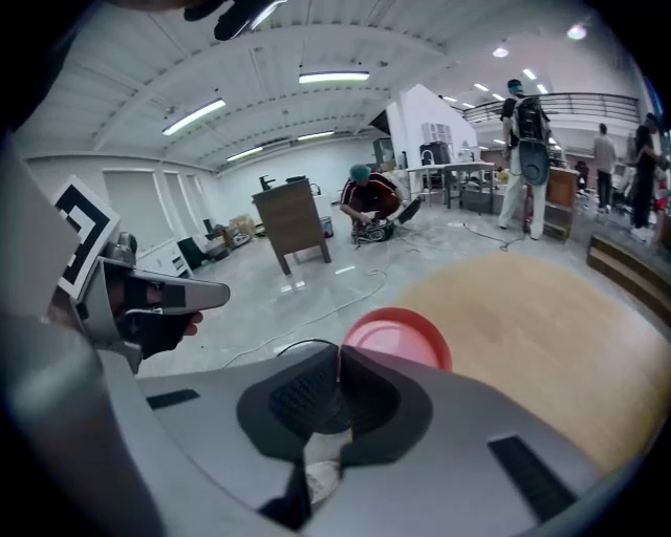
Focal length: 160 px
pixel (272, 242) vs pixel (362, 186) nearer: pixel (272, 242)
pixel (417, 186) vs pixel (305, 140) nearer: pixel (417, 186)
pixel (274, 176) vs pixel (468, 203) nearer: pixel (468, 203)
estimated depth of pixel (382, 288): 97 centimetres
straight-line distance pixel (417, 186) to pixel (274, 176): 479 centimetres
